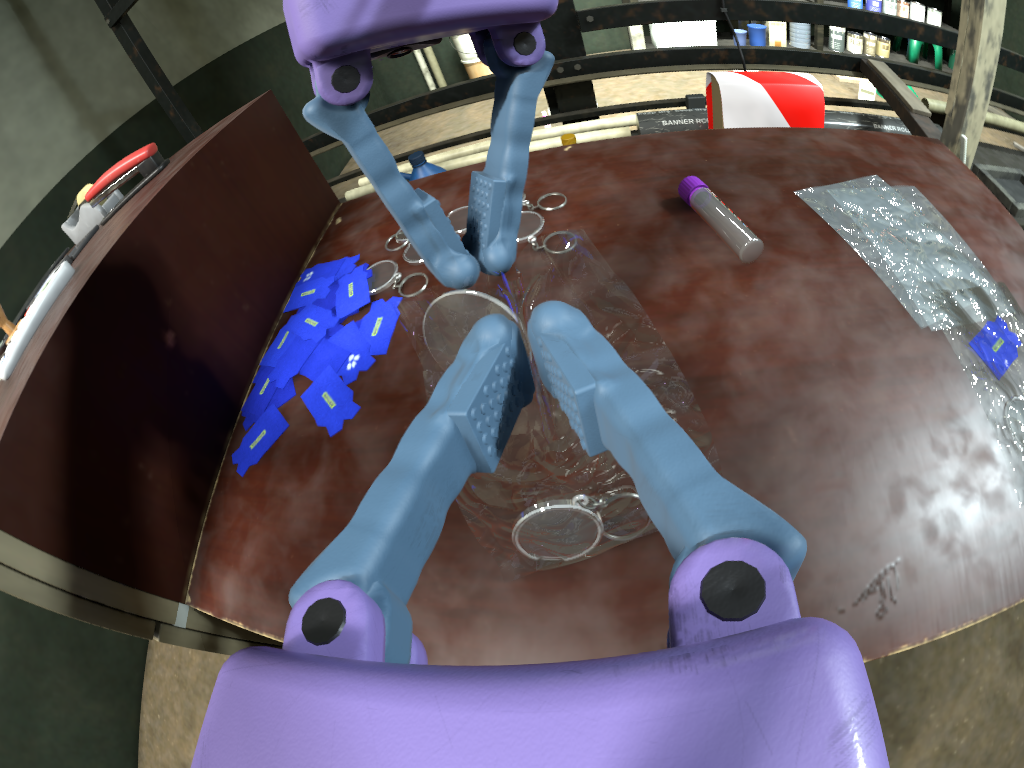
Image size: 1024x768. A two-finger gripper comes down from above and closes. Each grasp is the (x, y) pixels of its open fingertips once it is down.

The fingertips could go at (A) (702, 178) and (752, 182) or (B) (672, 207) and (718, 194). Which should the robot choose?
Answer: B

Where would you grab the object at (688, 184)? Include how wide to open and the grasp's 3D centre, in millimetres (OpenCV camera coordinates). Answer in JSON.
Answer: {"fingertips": [[668, 199], [721, 202]], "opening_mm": 51, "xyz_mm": [170, -170, 360]}

